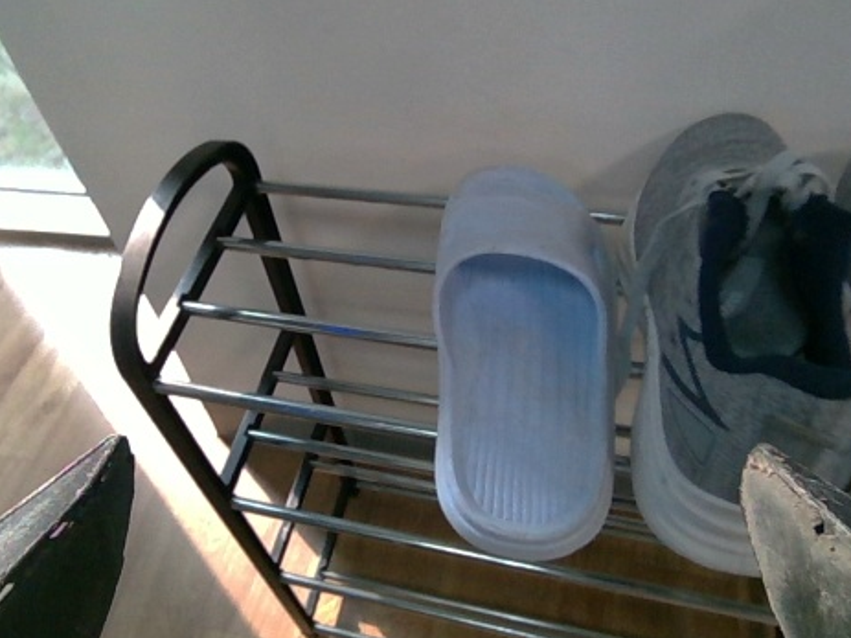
camera range to the shelved sneaker @ (739, 239) = 31.5 centimetres
end effector lateral offset to the slipper @ (522, 304) = right by 7.1 centimetres
end effector to the slipper @ (522, 304) axial = 27.7 centimetres
left or right the shelved sneaker @ (739, 239) = right
